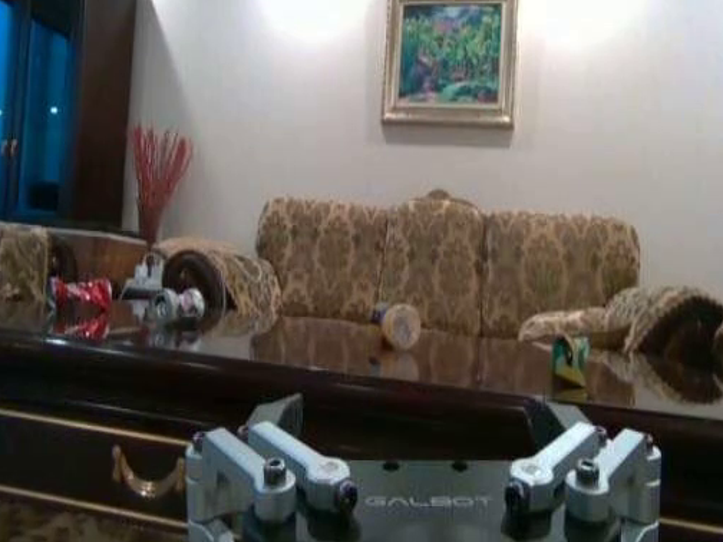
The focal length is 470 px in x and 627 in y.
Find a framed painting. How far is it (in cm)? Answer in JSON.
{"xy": [451, 39], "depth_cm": 272.6}
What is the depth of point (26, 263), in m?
1.56
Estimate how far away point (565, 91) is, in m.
2.59
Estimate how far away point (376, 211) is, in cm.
251.3
